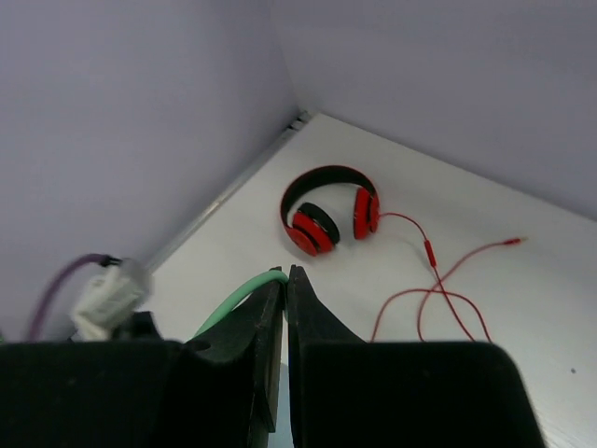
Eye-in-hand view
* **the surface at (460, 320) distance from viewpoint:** 20 in
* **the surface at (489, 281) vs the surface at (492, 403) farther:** the surface at (489, 281)
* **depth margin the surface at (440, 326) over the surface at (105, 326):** 10 in
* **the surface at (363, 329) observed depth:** 21 in
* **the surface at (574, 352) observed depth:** 18 in
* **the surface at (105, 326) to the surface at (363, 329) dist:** 15 in
